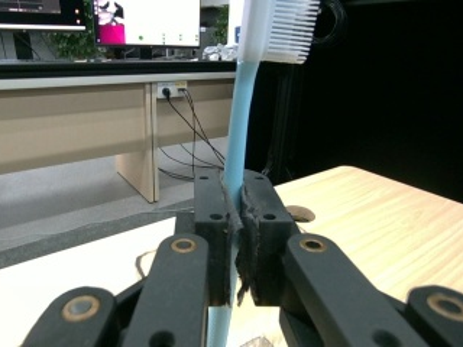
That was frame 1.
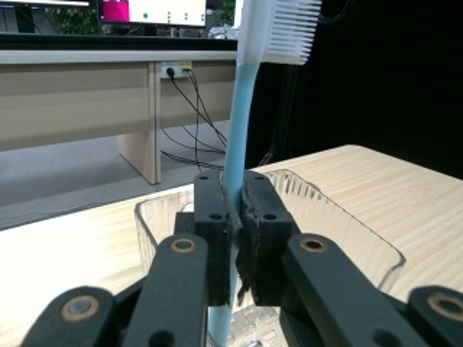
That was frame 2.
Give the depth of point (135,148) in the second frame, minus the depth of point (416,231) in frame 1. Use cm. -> 138 centimetres.
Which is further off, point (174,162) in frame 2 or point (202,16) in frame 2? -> Point (174,162) in frame 2.
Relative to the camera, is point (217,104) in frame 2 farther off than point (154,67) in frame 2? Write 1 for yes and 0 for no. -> 1
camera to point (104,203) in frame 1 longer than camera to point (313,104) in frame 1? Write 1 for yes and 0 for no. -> 1
